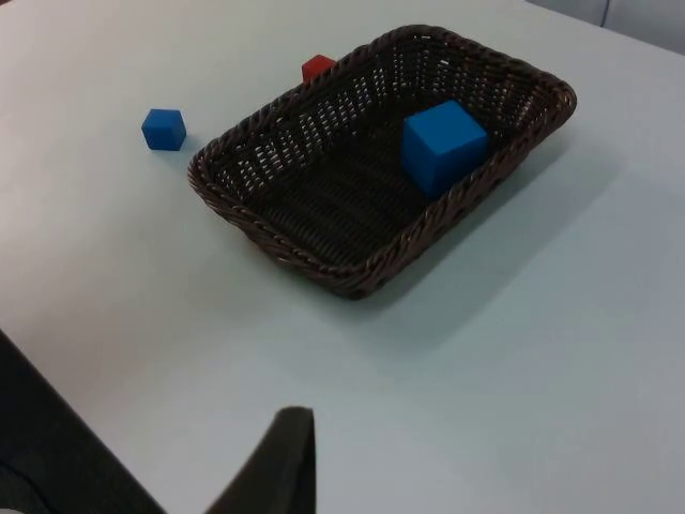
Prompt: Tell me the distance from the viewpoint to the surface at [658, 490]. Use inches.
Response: Approximately 15.3 in

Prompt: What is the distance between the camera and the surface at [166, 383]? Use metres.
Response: Approximately 0.454 m

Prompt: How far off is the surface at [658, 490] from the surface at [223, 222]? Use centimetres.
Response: Approximately 37.8 cm

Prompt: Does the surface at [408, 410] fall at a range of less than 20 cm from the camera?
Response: No

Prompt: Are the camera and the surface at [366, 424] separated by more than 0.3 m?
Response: Yes

